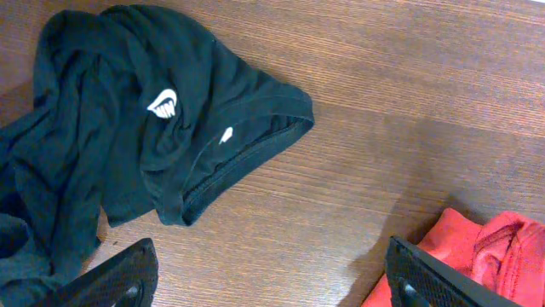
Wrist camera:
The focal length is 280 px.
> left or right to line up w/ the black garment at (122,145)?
left
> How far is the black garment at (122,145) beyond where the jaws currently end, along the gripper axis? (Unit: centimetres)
17.1 cm
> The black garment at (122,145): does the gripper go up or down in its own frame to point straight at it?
down
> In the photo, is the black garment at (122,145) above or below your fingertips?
above
